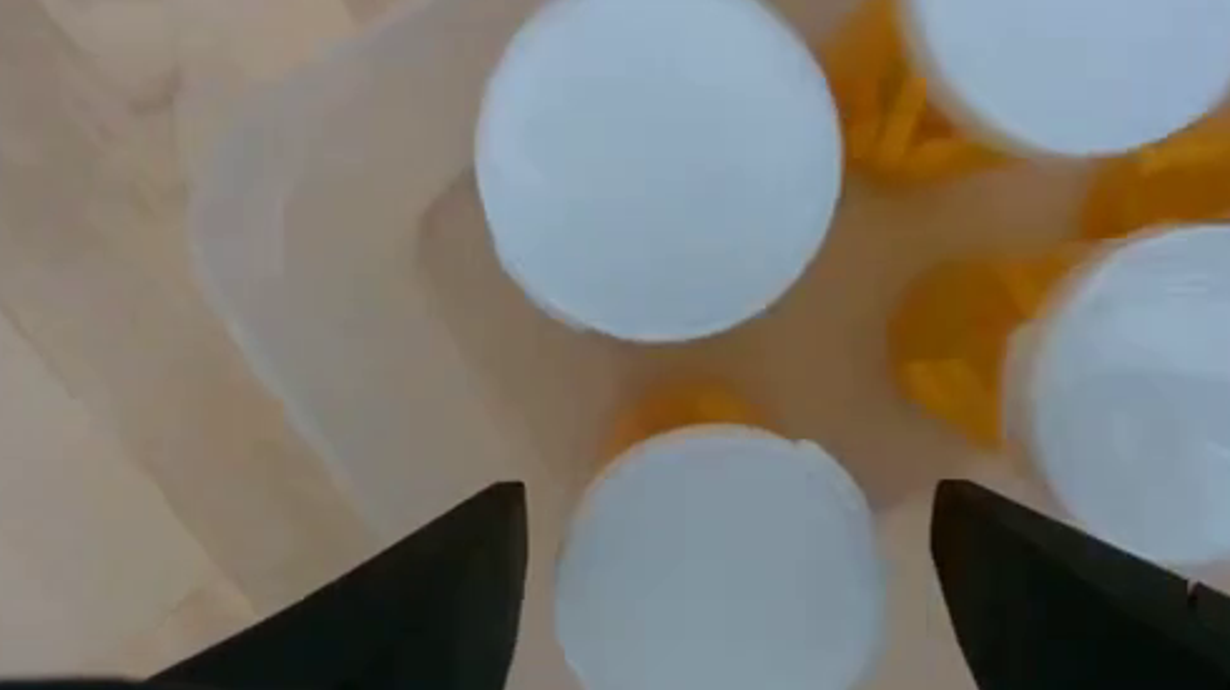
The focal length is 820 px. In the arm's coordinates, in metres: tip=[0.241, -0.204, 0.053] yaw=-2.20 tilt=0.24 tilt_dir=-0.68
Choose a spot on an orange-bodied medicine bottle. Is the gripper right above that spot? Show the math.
Orange-bodied medicine bottle: pixel (719, 580)
Spot straight below the gripper: (726, 511)
Gap right in the picture ~ -0.002 m
Gap up in the picture ~ -0.008 m
Picture right, in the arm's axes = (cos(yaw), sin(yaw)) = (cos(-2.20), sin(-2.20)) = (-0.589, -0.808)
Picture up, in the arm's axes = (-sin(yaw), cos(yaw)) = (0.808, -0.589)
Move = gap right * picture right + gap up * picture up = -0.002 * (-0.589, -0.808) + (-0.008) * (0.808, -0.589) = (-0.005, 0.006) m
Goal = tip + move = (0.241, -0.204) + (-0.005, 0.006) = (0.236, -0.198) m
Distance to move = sqrt((-0.005)**2 + 0.006**2) = 0.008 m
Lined up (within 0.02 m)? 0.008 < 0.02, so yes
